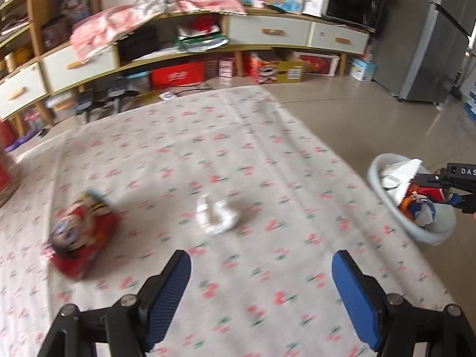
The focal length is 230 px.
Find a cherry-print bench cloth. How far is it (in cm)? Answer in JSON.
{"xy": [233, 351], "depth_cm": 15.3}
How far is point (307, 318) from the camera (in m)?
0.175
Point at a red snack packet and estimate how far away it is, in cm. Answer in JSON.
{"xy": [83, 236], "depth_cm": 15.6}
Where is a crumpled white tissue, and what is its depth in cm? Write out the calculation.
Location: (216, 214)
Edges: (197, 199), (230, 229)
Span in the image = √((230 - 197)² + (229 - 199)²) = 45 px
Physical span ≈ 4.4 cm
Distance from the camera = focal length × physical span / span in the image = 230 × 4.4 / 45 = 22.5 cm
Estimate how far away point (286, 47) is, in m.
1.087
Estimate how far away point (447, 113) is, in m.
1.513
